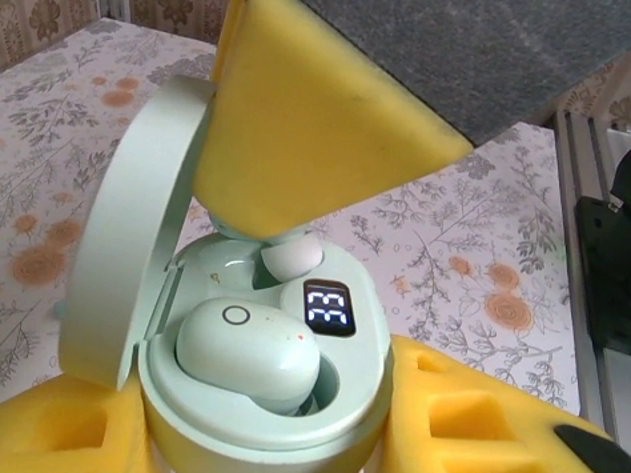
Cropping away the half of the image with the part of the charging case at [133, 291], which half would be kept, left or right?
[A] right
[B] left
[A]
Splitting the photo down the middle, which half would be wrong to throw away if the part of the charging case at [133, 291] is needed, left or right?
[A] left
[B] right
[A]
